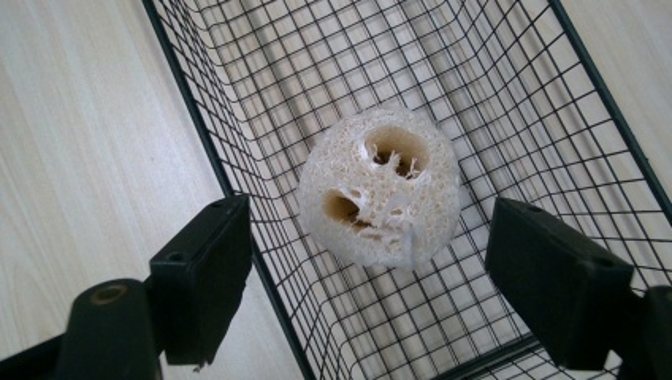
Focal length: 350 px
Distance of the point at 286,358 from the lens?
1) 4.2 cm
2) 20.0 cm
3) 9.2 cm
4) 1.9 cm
2

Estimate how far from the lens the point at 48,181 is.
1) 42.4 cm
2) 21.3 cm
2

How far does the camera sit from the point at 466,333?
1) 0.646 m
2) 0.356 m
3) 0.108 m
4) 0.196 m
4

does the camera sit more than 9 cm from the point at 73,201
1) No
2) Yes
2

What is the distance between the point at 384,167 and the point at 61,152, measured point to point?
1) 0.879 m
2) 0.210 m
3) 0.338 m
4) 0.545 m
2

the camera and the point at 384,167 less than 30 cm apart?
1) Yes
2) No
1

